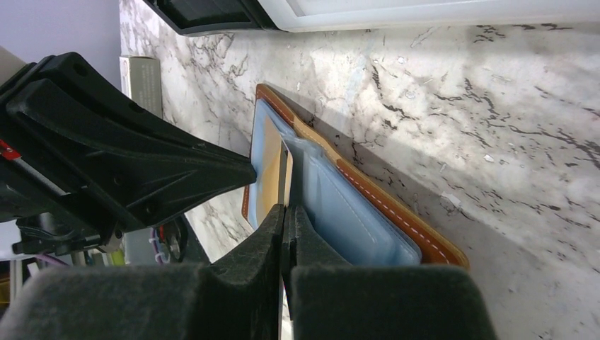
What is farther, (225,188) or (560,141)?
(225,188)

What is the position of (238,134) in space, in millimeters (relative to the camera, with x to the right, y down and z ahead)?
(-48, -28, 232)

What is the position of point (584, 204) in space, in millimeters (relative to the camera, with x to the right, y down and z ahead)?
(77, 9, 83)

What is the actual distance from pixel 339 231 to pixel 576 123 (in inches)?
3.17

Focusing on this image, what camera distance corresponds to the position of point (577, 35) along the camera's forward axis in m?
0.079

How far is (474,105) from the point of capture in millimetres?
101

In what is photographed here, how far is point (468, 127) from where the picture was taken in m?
0.103

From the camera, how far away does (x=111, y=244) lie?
0.589 ft

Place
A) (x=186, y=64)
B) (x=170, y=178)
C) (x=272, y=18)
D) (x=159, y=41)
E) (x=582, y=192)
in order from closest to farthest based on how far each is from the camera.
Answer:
(x=582, y=192)
(x=272, y=18)
(x=170, y=178)
(x=186, y=64)
(x=159, y=41)

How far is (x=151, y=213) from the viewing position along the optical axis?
0.648 feet

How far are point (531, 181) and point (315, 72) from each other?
105mm

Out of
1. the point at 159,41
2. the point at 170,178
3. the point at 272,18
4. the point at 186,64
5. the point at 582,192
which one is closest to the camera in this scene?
the point at 582,192

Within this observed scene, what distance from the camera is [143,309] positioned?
31 millimetres

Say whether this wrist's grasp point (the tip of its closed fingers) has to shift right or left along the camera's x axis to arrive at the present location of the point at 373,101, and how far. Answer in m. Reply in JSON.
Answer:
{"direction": "right", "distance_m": 0.037}

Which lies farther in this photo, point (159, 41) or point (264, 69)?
point (159, 41)

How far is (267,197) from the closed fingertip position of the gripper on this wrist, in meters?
0.029

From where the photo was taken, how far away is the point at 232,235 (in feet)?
0.885

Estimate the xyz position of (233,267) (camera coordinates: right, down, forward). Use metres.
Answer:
(-0.017, 0.023, 0.074)

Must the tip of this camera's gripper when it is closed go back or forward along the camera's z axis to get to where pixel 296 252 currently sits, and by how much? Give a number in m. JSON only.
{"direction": "back", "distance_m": 0.063}

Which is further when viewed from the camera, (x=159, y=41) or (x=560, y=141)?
(x=159, y=41)

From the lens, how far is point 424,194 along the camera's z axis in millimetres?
120

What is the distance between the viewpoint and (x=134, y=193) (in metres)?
0.185

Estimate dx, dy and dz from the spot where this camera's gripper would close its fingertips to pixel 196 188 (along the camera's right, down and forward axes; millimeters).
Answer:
(-61, -8, 47)

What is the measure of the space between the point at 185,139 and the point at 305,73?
0.268 feet

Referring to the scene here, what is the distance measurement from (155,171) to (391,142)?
135 millimetres

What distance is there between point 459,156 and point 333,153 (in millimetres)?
53

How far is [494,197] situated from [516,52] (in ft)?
0.148
